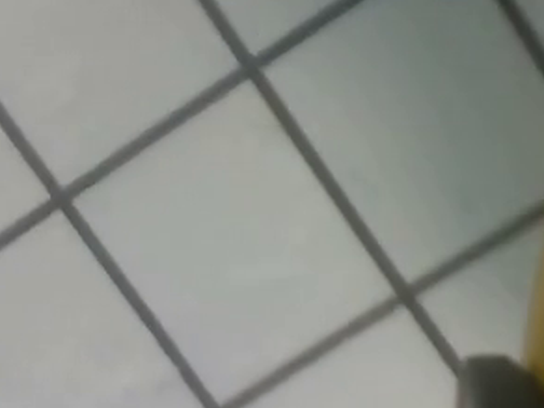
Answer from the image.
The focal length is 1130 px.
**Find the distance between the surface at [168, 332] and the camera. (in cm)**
19.7 cm

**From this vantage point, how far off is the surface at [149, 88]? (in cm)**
19.1 cm

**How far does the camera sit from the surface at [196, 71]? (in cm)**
19.0 cm

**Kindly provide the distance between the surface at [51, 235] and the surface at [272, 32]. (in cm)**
5.2 cm

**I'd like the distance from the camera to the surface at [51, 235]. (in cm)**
19.7 cm

